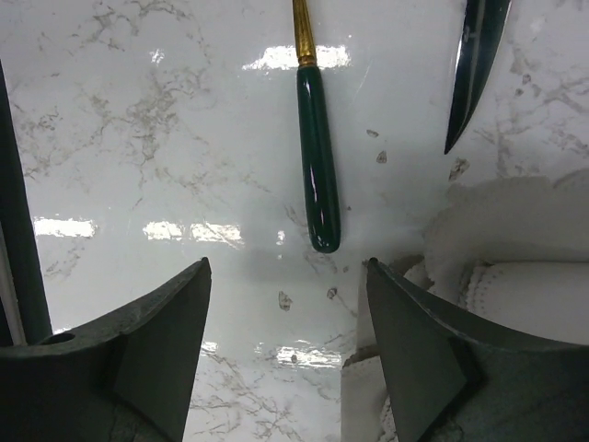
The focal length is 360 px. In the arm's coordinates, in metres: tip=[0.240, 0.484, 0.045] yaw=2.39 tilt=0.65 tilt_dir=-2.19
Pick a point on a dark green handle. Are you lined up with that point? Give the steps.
Dark green handle: pixel (322, 202)
Spot straight below the gripper: (294, 250)
Gap right in the image ~ 0.014 m
Gap up in the image ~ 0.026 m
Image right, in the arm's axes = (cos(yaw), sin(yaw)) = (cos(2.39), sin(2.39)) = (-0.731, 0.683)
Image up, in the arm's axes = (-sin(yaw), cos(yaw)) = (-0.683, -0.731)
Move = gap right * image right + gap up * image up = 0.014 * (-0.731, 0.683) + 0.026 * (-0.683, -0.731) = (-0.028, -0.009) m
Target = tip + move = (0.240, 0.484) + (-0.028, -0.009) = (0.212, 0.475) m
Length of the move = sqrt((-0.028)**2 + (-0.009)**2) = 0.029 m
Lined up (within 0.02 m)? 0.029 >= 0.02, so no
